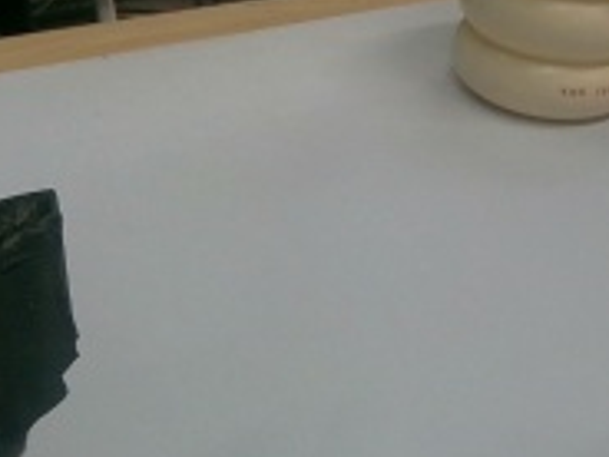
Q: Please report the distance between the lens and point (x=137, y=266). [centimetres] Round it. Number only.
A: 27
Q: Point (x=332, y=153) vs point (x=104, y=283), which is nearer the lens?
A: point (x=104, y=283)
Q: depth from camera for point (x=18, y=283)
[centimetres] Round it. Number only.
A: 8
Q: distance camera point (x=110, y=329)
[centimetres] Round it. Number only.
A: 25
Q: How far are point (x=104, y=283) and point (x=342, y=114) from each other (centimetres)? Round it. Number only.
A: 15
